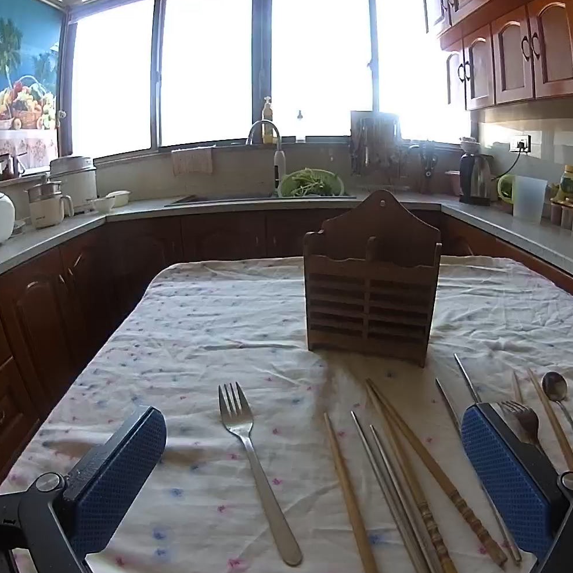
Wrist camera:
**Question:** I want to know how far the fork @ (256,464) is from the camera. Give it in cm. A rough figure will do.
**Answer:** 26 centimeters

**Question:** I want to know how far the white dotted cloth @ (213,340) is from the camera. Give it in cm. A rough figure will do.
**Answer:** 45 centimeters

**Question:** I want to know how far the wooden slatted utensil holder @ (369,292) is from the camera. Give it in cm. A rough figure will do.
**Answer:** 39 centimeters

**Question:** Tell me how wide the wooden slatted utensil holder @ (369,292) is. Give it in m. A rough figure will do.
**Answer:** 0.15 meters

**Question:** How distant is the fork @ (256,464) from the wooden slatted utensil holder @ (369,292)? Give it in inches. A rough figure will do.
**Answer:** 8 inches

